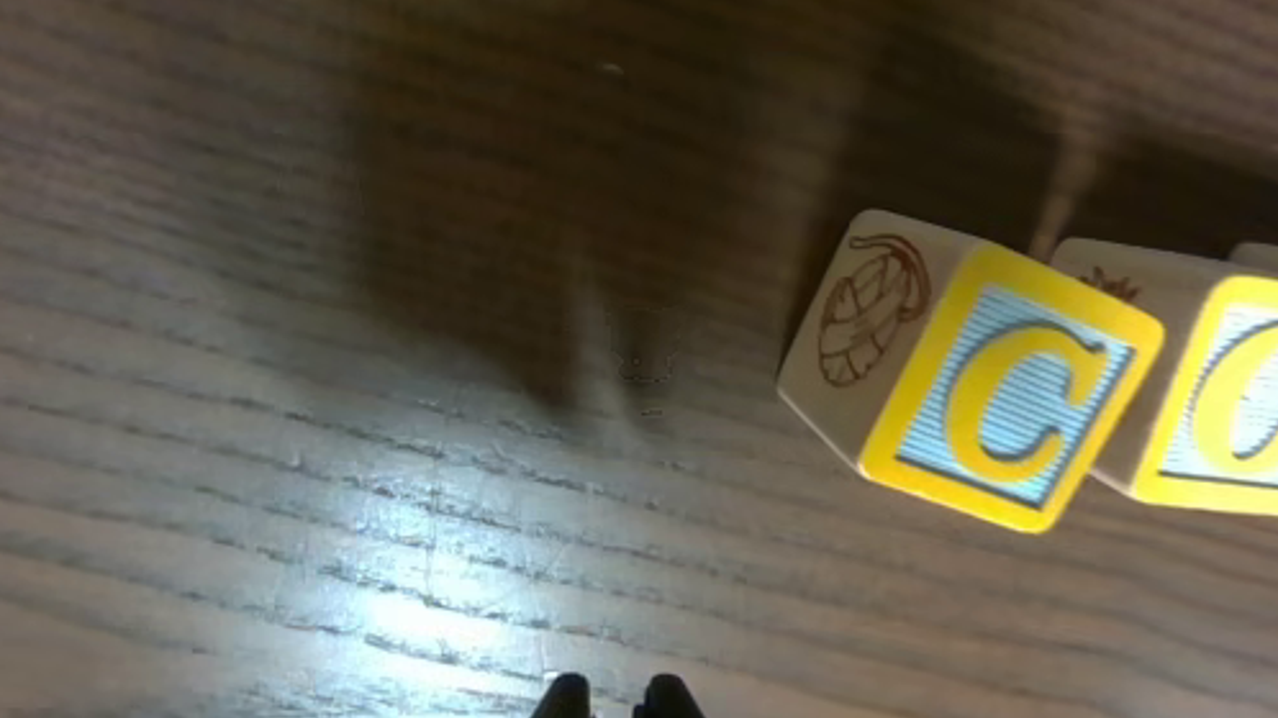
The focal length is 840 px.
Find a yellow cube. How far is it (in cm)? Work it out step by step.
Pixel: (1233, 442)
Opposite edges: (1197, 505), (1237, 265)
Apparent size = sqrt((1237 - 1197)**2 + (505 - 265)**2) = 243 px
Actual size ~ 3.1 cm
Distance = focal length * actual size / apparent size = 840 * 3.1 / 243 = 10.7 cm
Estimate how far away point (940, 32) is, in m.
0.110
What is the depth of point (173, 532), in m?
0.121
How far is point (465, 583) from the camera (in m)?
0.131
